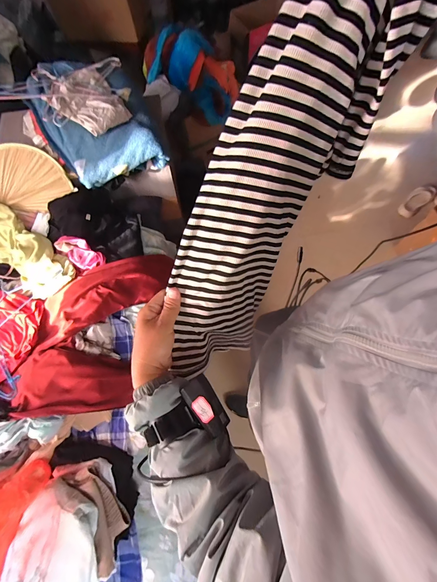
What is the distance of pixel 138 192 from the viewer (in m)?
1.097

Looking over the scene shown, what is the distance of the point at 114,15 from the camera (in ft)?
4.673

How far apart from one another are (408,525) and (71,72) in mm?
1278

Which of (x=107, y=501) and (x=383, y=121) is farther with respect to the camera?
(x=383, y=121)

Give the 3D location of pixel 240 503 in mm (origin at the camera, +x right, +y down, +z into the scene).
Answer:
(23, 221, 272)

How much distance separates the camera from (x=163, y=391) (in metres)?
0.322

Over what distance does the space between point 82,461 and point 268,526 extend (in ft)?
2.561

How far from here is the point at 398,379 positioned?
0.604 ft

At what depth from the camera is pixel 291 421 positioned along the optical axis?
258 millimetres

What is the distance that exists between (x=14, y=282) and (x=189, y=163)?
1021mm

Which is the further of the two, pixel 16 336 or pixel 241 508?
pixel 16 336

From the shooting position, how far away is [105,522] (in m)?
0.721

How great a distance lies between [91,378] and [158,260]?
491 mm

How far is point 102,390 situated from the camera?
0.823 meters

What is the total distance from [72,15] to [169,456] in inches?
85.95

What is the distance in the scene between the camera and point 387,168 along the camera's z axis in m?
1.785

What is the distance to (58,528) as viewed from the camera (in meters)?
0.704

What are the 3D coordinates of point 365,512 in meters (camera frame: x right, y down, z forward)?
(0.092, 0.139, 0.164)

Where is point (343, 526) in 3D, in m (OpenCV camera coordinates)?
(0.085, 0.161, 0.179)

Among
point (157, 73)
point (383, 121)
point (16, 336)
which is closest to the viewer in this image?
point (16, 336)

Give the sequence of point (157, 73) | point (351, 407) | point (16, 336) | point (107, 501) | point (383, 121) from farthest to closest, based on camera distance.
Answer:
1. point (383, 121)
2. point (157, 73)
3. point (16, 336)
4. point (107, 501)
5. point (351, 407)

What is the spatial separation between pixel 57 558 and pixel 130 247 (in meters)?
0.927
